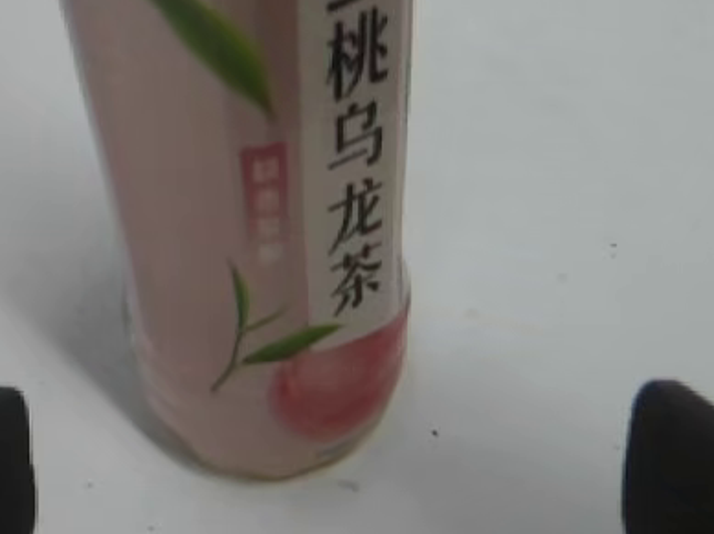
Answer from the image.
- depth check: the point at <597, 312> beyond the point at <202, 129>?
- Yes
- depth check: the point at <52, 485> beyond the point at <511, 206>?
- No
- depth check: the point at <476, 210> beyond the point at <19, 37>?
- No
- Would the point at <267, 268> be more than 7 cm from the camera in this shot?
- Yes
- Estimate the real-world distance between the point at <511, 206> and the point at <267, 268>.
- About 12.4 cm, straight-line.
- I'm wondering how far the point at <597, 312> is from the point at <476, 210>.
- 4.6 cm or so.
